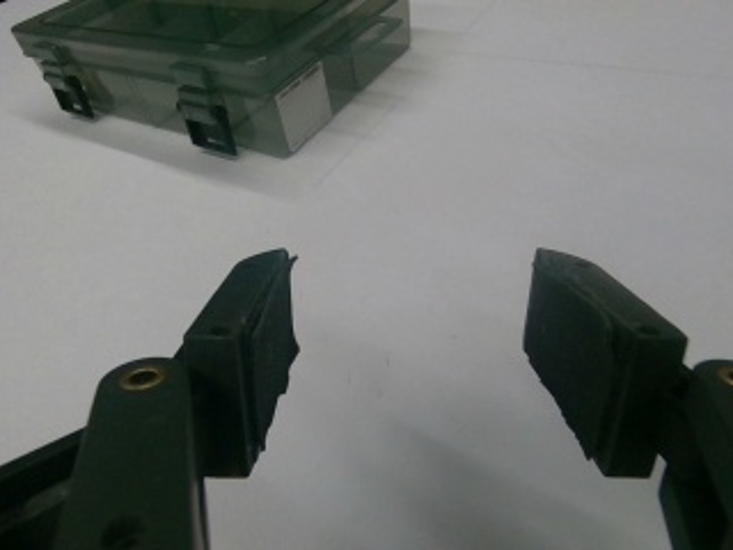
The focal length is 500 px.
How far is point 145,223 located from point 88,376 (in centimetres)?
7.8

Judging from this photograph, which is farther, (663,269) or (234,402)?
(663,269)

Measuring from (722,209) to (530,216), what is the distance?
0.067 m

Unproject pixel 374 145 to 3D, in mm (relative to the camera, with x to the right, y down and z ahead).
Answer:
(4, -61, 235)

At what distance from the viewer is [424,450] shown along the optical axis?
0.439 ft

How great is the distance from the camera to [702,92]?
0.743ft

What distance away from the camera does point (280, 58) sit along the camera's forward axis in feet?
0.681

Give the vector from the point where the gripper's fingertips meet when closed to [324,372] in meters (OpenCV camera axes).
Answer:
(-0.023, 0.024, 0.042)

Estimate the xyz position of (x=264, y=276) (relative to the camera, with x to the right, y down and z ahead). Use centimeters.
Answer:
(-1.8, 0.0, 8.9)

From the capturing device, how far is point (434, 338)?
157 millimetres

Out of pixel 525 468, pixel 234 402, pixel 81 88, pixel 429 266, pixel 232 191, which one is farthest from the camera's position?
pixel 81 88

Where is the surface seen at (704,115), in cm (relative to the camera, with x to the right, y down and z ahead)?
(14.7, -6.9, 21.4)

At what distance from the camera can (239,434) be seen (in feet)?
0.242

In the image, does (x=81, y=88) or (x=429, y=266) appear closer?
(x=429, y=266)

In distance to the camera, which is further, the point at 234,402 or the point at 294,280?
the point at 294,280

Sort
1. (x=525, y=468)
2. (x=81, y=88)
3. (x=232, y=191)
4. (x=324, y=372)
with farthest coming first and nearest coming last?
1. (x=81, y=88)
2. (x=232, y=191)
3. (x=324, y=372)
4. (x=525, y=468)

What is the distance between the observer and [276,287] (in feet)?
0.290

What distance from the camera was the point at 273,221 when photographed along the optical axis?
20.8 centimetres

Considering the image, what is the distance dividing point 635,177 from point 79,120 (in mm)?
304

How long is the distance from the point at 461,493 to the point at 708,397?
76 millimetres

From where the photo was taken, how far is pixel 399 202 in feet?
0.670

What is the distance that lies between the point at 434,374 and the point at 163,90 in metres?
0.194

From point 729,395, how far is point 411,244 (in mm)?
130

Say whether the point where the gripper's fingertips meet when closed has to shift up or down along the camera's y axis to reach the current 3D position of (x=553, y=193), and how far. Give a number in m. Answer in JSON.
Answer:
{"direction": "up", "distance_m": 0.038}

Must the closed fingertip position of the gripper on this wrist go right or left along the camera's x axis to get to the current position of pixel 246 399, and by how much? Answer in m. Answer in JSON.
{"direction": "left", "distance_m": 0.027}

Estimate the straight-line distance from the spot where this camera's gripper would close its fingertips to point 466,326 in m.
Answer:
0.052

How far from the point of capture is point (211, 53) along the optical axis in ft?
0.692
